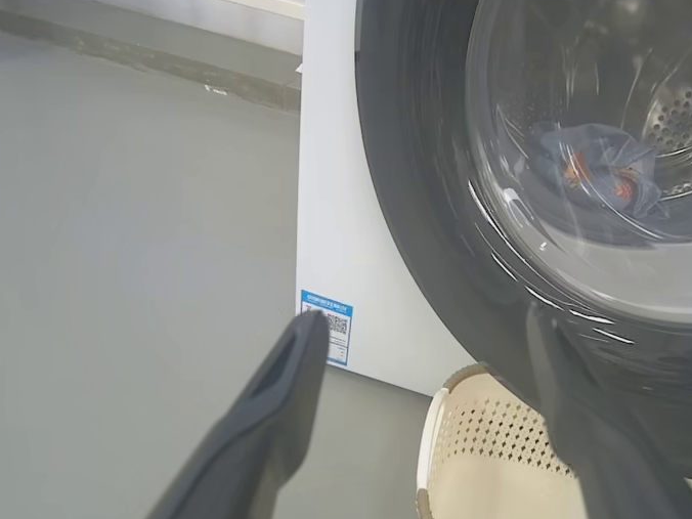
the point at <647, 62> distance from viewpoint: 14 in.
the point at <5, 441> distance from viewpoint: 21 in.
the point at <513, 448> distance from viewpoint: 22 in.
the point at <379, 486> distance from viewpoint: 20 in.
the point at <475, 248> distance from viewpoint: 17 in.
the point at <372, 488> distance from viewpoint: 20 in.
